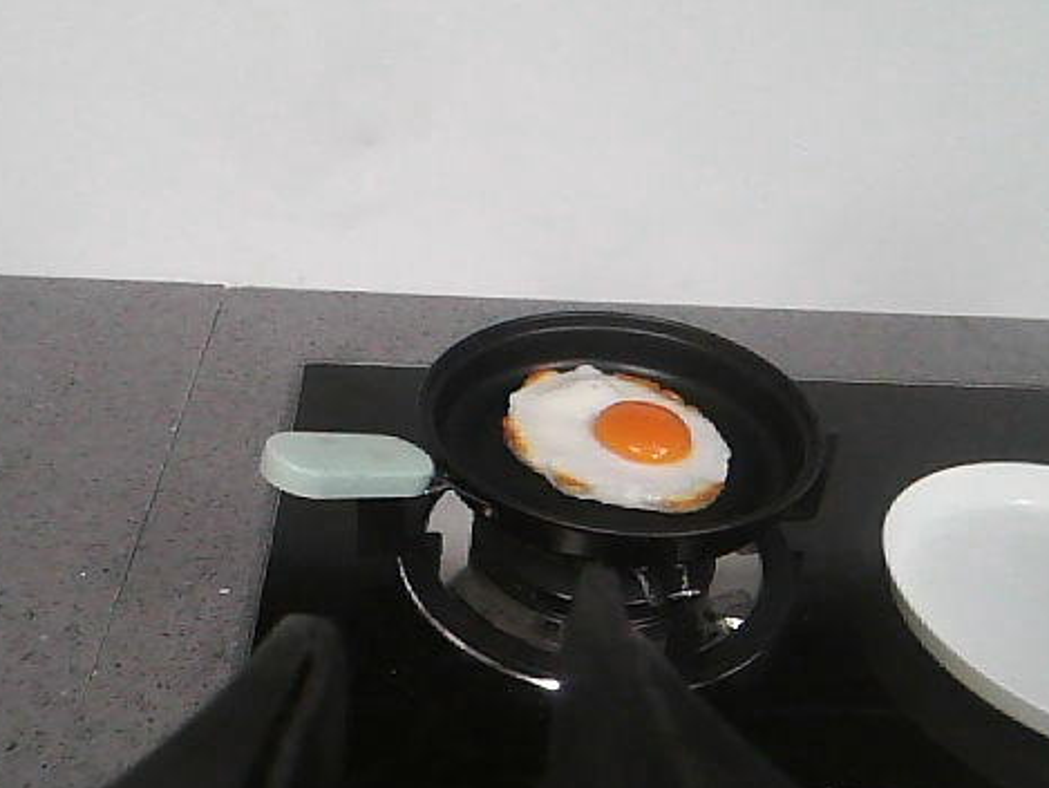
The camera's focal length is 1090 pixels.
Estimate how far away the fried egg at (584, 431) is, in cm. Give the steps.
Actual size ~ 9.3 cm
Endpoints: (507, 415), (727, 463)
Size in pixels = sqrt((727 - 507)**2 + (463 - 415)**2) = 225 px
Distance from the camera = focal length * actual size / size in pixels = 1090 * 9.3 / 225 = 45.1 cm
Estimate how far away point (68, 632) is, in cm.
45.1
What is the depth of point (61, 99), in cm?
63.9
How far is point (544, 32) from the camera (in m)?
0.624
